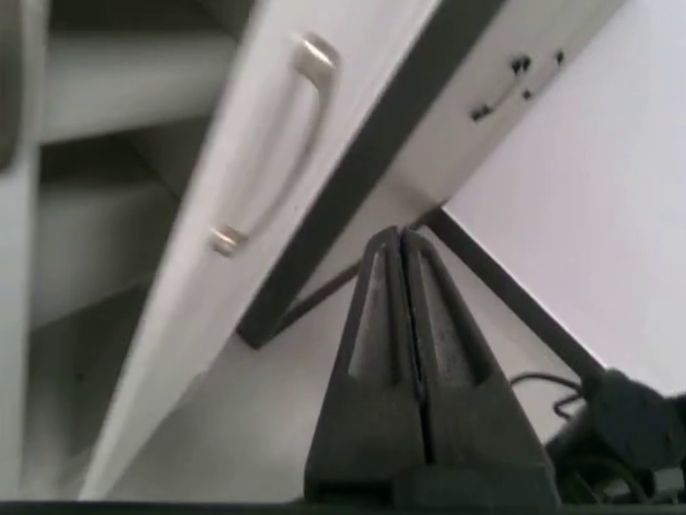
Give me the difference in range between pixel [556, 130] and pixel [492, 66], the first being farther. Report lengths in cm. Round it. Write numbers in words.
forty-seven centimetres

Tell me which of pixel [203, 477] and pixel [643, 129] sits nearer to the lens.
pixel [203, 477]

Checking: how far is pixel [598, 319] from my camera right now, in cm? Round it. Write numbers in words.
one hundred twelve centimetres

